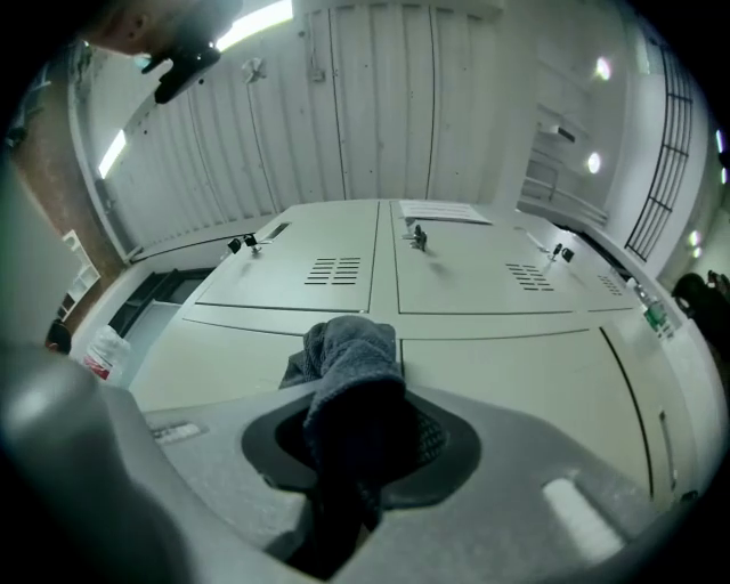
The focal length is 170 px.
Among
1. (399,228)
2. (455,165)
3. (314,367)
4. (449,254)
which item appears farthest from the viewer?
(455,165)

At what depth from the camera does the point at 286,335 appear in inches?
6.18

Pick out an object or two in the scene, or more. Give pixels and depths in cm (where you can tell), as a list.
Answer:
- bunched cloth [348,382]
- door [502,378]: 11.3 cm

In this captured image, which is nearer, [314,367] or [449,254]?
[314,367]

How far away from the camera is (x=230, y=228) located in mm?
1576

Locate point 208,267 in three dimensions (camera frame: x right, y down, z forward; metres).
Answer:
(-2.042, -0.311, 1.764)

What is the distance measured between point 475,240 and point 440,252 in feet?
0.326

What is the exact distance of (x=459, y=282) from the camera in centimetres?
20.2

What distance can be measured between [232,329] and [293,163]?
1681 mm

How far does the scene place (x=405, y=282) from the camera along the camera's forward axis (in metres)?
0.206

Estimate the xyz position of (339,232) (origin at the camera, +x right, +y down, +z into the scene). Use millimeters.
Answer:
(-52, -116, 325)

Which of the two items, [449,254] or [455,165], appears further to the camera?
[455,165]

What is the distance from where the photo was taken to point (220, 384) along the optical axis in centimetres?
11.7

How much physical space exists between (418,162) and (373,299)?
1.540 m

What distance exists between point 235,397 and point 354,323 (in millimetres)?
125

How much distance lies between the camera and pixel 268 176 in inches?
52.25

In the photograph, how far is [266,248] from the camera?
11.82 inches

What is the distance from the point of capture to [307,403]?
2.80 inches
